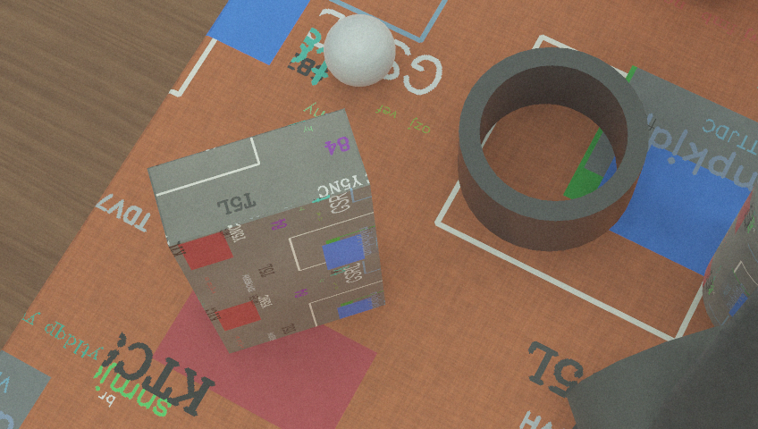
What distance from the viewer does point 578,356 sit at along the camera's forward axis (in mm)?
718

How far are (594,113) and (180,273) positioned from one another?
0.241 metres

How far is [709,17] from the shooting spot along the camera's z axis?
2.569 feet

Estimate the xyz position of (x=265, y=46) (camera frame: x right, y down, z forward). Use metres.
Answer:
(-0.065, -0.096, 0.788)

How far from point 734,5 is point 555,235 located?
7.25 inches

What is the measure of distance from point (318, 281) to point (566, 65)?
17.9cm

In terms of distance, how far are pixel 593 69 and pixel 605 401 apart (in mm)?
212

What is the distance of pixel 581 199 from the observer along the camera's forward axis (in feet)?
2.287

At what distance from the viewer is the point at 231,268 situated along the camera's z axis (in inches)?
23.96

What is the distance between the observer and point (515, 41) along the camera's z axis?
2.568 feet

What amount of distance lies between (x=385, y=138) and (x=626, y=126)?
134 mm

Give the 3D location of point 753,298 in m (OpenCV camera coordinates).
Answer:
(0.115, 0.026, 0.423)

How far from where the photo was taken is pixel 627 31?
782 millimetres

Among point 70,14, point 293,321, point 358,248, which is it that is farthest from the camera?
point 70,14

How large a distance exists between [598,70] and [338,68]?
0.140 metres

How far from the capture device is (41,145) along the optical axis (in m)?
1.796

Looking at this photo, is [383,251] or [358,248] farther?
[383,251]

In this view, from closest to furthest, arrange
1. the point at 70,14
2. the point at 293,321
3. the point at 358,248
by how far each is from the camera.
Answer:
the point at 358,248 < the point at 293,321 < the point at 70,14

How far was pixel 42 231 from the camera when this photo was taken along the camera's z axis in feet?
5.757

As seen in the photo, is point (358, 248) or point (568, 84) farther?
point (568, 84)

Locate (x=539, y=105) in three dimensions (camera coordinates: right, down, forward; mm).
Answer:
(89, -61, 769)

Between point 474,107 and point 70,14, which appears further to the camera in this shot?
point 70,14

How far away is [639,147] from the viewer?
0.706 metres
